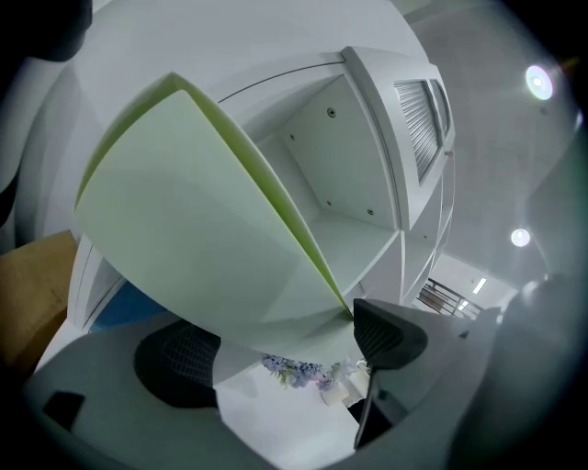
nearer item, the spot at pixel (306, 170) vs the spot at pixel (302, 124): the spot at pixel (302, 124)
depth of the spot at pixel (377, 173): 170 mm
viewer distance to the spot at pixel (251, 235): 61 mm
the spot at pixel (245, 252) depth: 61 mm
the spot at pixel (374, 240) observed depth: 232 mm
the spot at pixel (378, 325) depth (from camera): 63 mm
